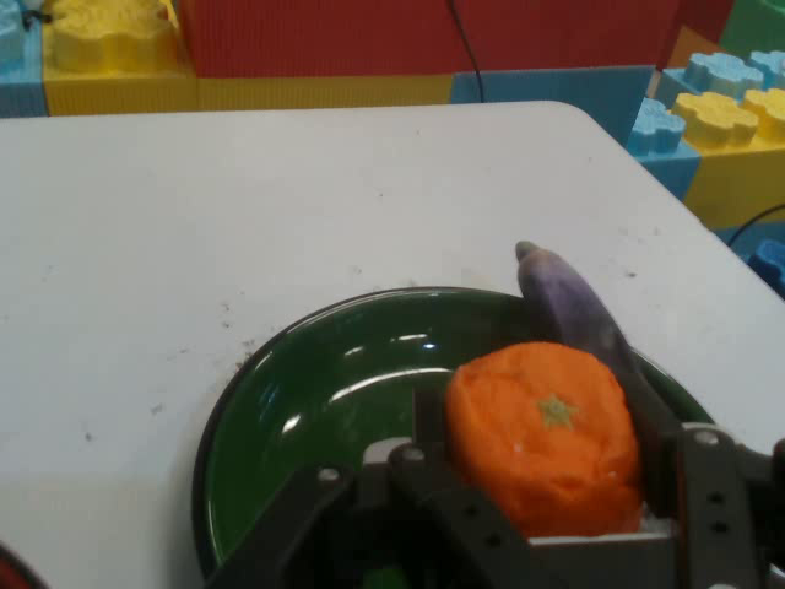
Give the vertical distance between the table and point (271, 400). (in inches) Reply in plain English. It's 0.8 inches up.
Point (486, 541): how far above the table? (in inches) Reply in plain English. Its height is 7.0 inches.
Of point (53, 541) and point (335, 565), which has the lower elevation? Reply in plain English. It's point (53, 541).
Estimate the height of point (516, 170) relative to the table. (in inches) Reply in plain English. Its height is 0.0 inches.
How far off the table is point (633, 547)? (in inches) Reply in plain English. It's 6.8 inches up.
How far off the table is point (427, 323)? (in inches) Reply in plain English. It's 0.9 inches up.
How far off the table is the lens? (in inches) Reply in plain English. The camera is at 10.6 inches.
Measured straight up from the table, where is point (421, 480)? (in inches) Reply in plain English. Its height is 6.5 inches.
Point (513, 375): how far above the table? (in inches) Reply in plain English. It's 5.8 inches up.
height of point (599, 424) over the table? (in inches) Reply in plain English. Its height is 6.0 inches.
